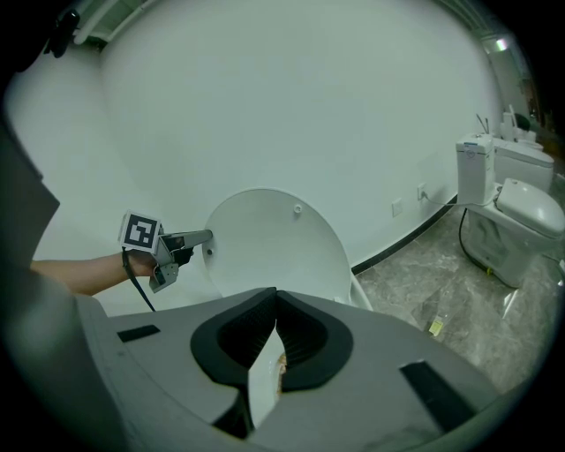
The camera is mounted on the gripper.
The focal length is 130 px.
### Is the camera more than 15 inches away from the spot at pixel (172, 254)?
No.

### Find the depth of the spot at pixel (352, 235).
It's roughly 0.669 metres from the lens.

